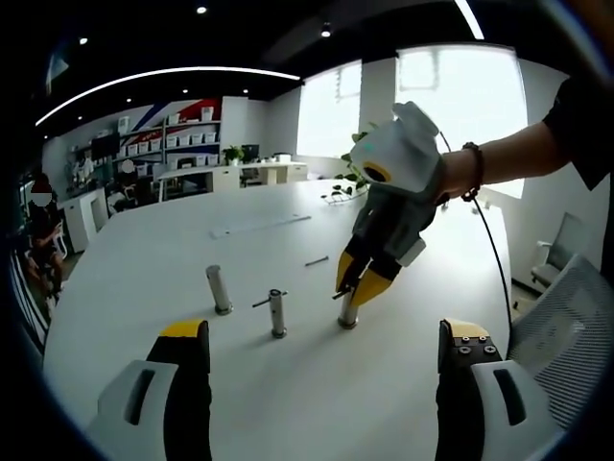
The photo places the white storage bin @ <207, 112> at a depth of 386 cm.
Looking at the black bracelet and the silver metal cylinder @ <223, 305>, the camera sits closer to the black bracelet.
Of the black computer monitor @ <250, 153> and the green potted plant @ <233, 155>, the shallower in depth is the green potted plant.
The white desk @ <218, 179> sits 252 cm from the camera.
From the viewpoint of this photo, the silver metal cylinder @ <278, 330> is 20 cm away.
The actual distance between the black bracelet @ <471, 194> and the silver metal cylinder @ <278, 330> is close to 26 cm.
